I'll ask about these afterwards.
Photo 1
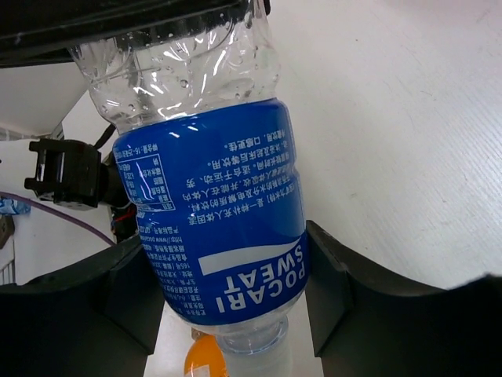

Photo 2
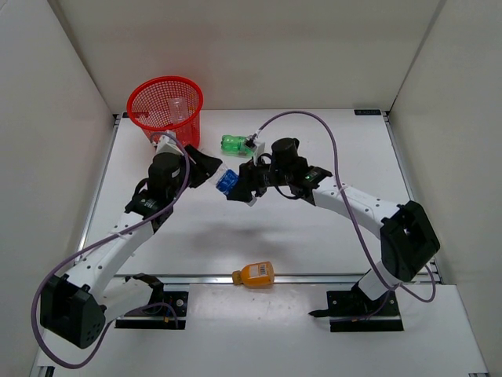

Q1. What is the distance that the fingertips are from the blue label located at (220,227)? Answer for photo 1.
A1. About 58 mm

